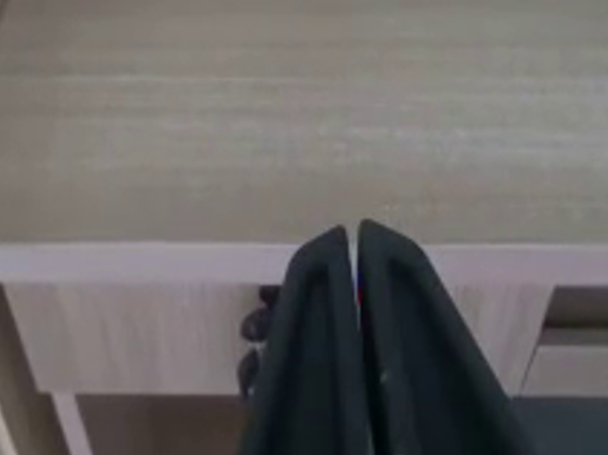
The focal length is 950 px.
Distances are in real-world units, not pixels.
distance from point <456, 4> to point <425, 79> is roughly 0.077 m
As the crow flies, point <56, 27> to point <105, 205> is 0.152 m.
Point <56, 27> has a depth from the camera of 0.551 m.
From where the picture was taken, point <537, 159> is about 0.488 m away.
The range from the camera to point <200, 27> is 0.554 m.
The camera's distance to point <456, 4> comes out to 0.580 m.
